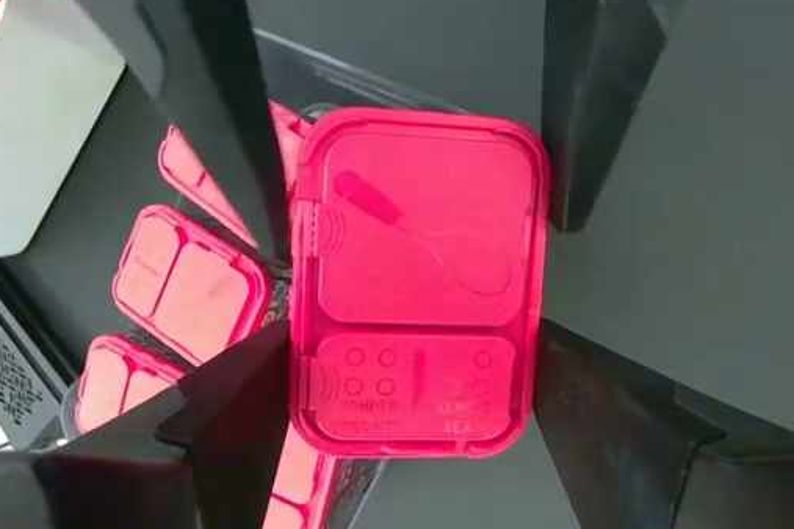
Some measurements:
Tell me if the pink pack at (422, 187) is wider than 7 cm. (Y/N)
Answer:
N
